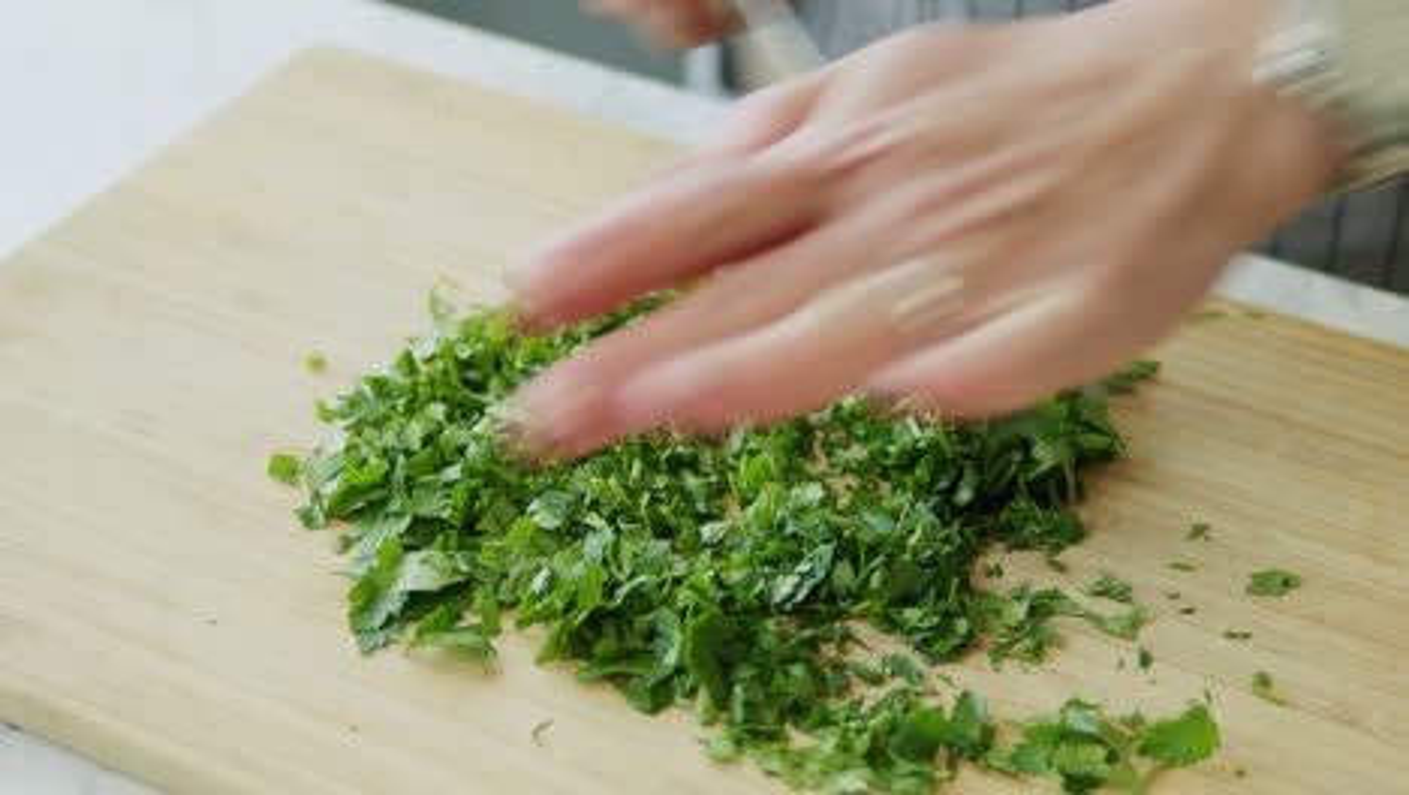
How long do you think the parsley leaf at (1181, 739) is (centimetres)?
1.7 centimetres
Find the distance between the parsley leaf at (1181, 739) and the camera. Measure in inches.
27.8 inches
